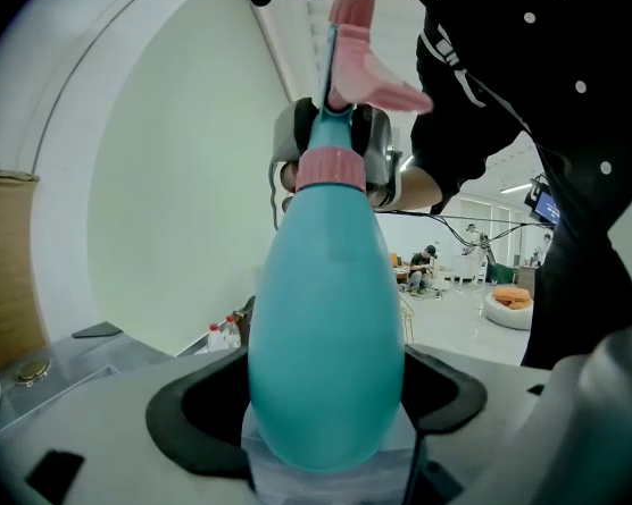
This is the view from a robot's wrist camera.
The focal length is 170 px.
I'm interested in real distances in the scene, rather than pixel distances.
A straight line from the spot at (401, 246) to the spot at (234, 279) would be 429.4 cm long.
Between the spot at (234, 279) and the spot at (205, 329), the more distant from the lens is the spot at (234, 279).
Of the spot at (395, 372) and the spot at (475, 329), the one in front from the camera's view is the spot at (395, 372).
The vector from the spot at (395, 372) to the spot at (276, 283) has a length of 7.5 cm.
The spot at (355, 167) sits 9.7 cm from the camera.
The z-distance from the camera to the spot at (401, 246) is 422.3 cm.
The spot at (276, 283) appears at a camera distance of 8.2 cm.
